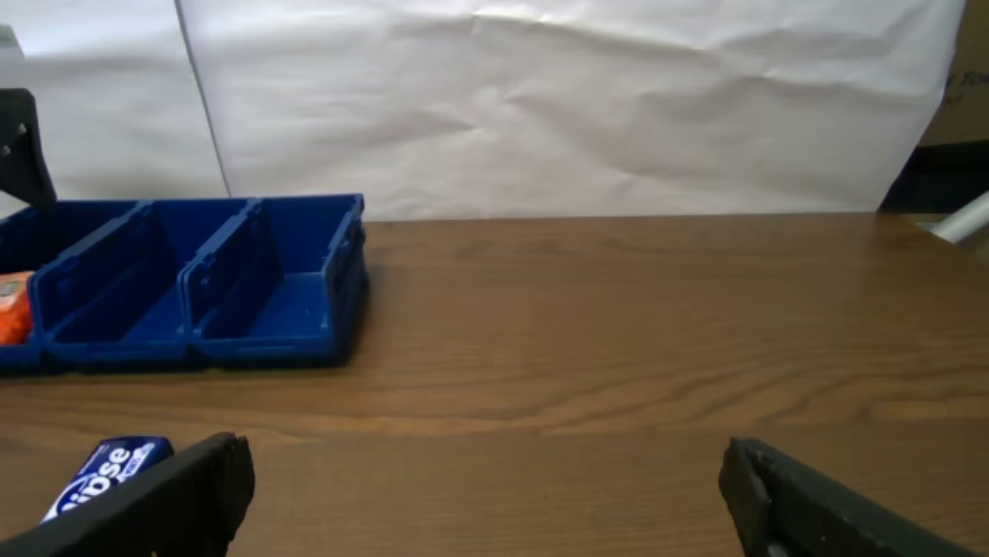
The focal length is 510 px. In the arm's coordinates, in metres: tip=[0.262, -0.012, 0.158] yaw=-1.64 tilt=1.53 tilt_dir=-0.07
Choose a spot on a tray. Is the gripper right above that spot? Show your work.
Tray: pixel (294, 287)
Where the gripper would land: below the picture
Error right in the picture ~ -0.195 m
Error up in the picture ~ 0.334 m
Picture right, in the arm's axes = (cos(yaw), sin(yaw)) = (cos(-1.64), sin(-1.64)) = (-0.069, -0.998)
Picture up, in the arm's axes = (-sin(yaw), cos(yaw)) = (0.998, -0.069)
Move = error right * picture right + error up * picture up = -0.195 * (-0.069, -0.998) + 0.334 * (0.998, -0.069) = (0.347, 0.172) m
Target = tip + move = (0.262, -0.012) + (0.347, 0.172) = (0.609, 0.160) m
Length of the move = sqrt(0.347**2 + 0.172**2) = 0.387 m
Lined up (within 0.02 m)? 0.387 >= 0.02, so no
